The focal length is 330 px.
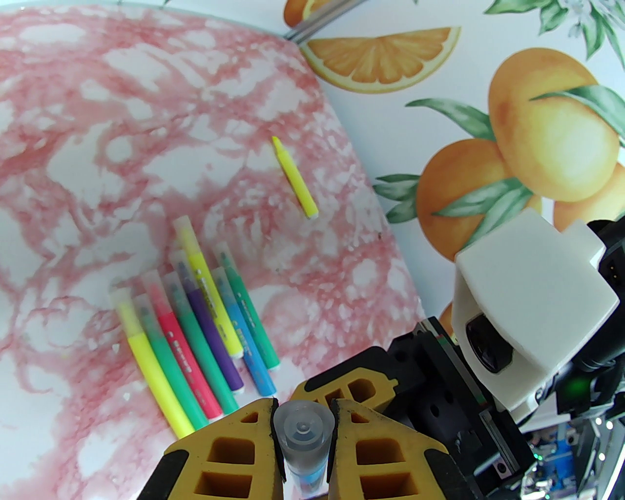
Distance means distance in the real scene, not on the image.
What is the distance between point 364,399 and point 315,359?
0.24 metres

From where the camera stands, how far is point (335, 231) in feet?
1.58

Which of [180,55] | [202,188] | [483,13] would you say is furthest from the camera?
[483,13]

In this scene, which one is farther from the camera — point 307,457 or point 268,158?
point 268,158

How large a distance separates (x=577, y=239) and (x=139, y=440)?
271mm

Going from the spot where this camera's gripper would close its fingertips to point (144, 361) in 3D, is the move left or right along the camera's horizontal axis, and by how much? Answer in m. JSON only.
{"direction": "left", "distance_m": 0.109}

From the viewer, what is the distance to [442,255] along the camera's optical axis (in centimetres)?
65.3

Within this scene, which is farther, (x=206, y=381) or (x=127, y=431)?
(x=206, y=381)

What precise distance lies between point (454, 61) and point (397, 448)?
0.66m

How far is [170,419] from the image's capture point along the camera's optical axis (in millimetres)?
206

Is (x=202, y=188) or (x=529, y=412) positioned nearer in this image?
(x=529, y=412)

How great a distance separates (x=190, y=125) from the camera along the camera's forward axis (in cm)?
32.3

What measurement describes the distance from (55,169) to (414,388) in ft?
0.92

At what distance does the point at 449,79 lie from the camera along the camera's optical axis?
20.53 inches

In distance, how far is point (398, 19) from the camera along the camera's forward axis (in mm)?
518

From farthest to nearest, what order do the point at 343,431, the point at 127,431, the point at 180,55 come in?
1. the point at 180,55
2. the point at 127,431
3. the point at 343,431

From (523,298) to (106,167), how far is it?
289 mm

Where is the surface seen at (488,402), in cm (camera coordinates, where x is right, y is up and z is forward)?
(7.6, -6.2, 10.9)

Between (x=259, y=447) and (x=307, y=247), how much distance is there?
35.6cm

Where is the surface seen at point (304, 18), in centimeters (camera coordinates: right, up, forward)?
(0.2, 50.2, 57.4)

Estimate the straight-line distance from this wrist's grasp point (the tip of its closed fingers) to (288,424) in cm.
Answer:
2.0

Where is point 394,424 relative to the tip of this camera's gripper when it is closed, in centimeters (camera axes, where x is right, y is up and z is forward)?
(2.8, 0.2, -1.9)

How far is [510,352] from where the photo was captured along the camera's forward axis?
0.213ft

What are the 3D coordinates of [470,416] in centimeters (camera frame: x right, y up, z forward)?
(6.5, -6.5, 10.5)

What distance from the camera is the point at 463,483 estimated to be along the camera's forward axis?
4.6 centimetres

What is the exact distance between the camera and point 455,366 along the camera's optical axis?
0.404 ft

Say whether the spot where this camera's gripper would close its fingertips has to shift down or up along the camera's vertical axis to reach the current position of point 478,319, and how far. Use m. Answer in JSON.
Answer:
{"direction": "up", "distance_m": 0.028}
